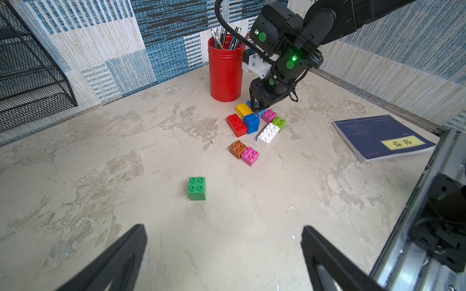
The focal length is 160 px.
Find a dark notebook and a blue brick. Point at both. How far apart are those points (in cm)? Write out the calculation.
Dark notebook: at (377, 137), depth ≈ 42.6 cm
Blue brick: at (251, 120), depth ≈ 42.1 cm
Gap in the image plane ≈ 33.5 cm
Depth gap = 42.6 - 42.1 = 0.5 cm
Total distance = sqrt(gap in the image plane^2 + depth gap^2) = sqrt(33.5^2 + 0.5^2) = 33.5 cm
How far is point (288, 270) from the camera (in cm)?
26.6
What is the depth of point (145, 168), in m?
0.381
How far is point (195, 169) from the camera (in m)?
0.379
